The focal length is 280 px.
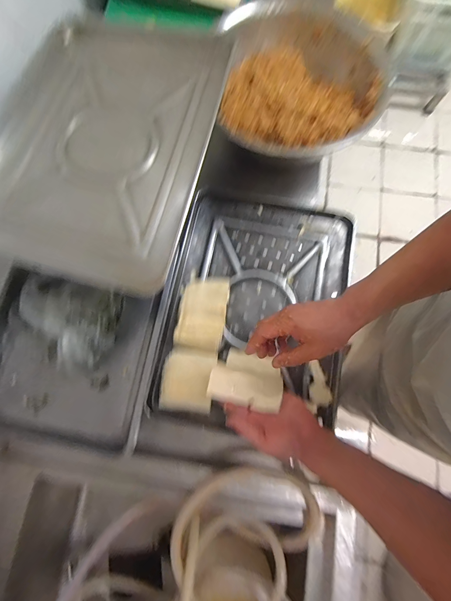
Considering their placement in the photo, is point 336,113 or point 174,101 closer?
point 174,101

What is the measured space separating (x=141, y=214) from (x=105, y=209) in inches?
2.50

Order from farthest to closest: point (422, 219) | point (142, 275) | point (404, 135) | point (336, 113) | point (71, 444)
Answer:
1. point (404, 135)
2. point (422, 219)
3. point (336, 113)
4. point (71, 444)
5. point (142, 275)

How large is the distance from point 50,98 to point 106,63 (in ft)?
0.48

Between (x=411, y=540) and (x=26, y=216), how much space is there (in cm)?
74.7

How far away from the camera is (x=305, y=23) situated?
2.413ft

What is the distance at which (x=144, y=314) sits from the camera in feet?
2.22

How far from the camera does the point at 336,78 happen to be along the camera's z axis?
0.84 metres

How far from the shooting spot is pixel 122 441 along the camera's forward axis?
22.58 inches

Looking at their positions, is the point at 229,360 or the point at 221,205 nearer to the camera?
the point at 229,360

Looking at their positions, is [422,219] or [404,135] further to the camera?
[404,135]

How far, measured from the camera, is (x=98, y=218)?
50.8 cm

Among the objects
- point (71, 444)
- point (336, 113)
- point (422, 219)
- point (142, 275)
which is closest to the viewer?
point (142, 275)

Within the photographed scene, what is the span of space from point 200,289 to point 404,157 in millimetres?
1690

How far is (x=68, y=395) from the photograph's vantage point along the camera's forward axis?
60.3cm

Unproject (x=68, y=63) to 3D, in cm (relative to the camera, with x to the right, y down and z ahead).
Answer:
(-34.8, -52.5, 61.1)

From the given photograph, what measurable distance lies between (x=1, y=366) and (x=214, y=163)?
69.3 cm

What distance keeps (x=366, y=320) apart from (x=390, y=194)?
5.039 ft

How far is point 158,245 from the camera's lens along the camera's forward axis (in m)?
0.52

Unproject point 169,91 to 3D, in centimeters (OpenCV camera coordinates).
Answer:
(-11.7, -44.0, 58.0)

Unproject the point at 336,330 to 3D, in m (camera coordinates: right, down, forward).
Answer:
(0.151, 0.041, 0.378)

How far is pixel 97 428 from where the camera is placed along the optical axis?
57.4cm

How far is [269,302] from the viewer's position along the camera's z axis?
2.236 ft
